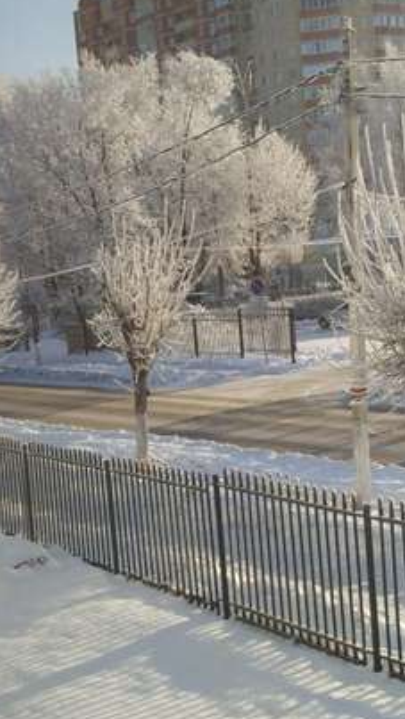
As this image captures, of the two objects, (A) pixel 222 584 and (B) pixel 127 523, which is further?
(B) pixel 127 523

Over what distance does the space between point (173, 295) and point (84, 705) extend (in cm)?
1109

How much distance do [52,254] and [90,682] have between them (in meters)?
36.3

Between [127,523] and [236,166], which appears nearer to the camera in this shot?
[127,523]

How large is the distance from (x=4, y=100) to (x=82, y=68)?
5248 mm

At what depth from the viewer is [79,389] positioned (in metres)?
31.3

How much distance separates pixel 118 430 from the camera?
21737mm

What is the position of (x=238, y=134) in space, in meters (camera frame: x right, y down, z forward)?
(1.71, -10.78, 48.91)

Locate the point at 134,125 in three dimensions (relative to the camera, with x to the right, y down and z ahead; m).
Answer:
(-2.79, -9.59, 41.81)

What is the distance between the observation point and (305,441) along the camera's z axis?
19.0m

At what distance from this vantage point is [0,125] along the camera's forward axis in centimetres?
4704

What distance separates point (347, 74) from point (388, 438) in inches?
320

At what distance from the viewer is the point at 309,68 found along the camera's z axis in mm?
76923

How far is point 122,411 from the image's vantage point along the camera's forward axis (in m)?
25.5

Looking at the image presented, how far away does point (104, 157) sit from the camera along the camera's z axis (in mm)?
41552

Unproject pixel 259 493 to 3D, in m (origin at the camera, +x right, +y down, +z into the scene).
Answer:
(0.53, 1.24, 9.34)

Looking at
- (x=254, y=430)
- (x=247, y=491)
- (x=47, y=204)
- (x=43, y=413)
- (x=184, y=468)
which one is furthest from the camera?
(x=47, y=204)

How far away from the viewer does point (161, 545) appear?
10649 mm

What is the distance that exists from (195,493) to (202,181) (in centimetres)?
3478

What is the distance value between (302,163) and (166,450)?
34.5m

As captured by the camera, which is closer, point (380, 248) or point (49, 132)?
point (380, 248)

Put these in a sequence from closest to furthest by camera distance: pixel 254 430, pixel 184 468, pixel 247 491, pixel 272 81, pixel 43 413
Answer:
pixel 247 491, pixel 184 468, pixel 254 430, pixel 43 413, pixel 272 81

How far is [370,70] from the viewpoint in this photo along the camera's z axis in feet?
195
